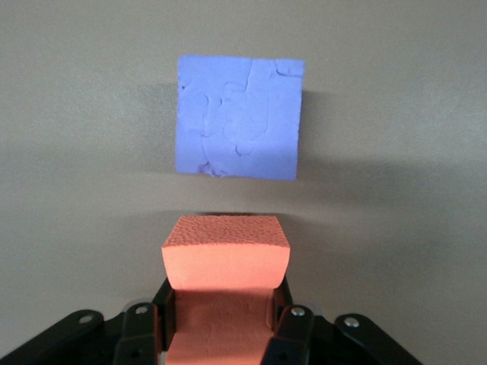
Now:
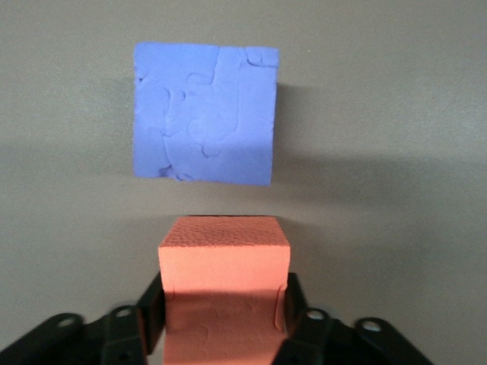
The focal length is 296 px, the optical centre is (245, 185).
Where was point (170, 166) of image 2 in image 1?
[208, 163]
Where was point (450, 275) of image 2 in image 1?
[457, 266]
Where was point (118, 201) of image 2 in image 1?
[150, 196]
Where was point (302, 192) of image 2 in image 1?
[319, 189]
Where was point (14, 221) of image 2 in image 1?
[56, 214]
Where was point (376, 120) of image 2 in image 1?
[387, 122]
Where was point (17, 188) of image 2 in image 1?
[60, 184]
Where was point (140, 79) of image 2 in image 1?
[183, 87]
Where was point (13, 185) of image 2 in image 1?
[56, 181]
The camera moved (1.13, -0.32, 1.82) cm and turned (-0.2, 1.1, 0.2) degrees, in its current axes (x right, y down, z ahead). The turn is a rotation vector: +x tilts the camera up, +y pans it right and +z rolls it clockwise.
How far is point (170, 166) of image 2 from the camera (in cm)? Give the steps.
Match in image 1: (208, 163)
Lens distortion: small
With the camera's turn undone = (208, 163) rotated by (0.2, -1.1, -0.2) degrees = (202, 162)
Parallax in x = 202 - 170 = 32 px
Pixels from centre = 202 - 245 = -43 px
Depth = (focal length * move right - pixels from centre * move ahead) / parallax = (296 * 1.13 - (-43) * 1.82) / 32 = (334.48 - (-78.26)) / 32 = 412.74 / 32 = 12.9 cm
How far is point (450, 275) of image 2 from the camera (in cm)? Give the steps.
Match in image 1: (457, 266)
Lens distortion: small
With the camera's turn undone = (457, 266) rotated by (0.2, -1.1, -0.2) degrees = (449, 263)
Parallax in y = 263 - 275 = -12 px
Pixels from centre = 263 - 185 = 78 px
Depth = (focal length * move down - pixels from centre * move ahead) / parallax = (296 * (-0.32) - 78 * 1.82) / (-12) = (-94.72 - 141.96) / (-12) = -236.68 / (-12) = 19.7 cm
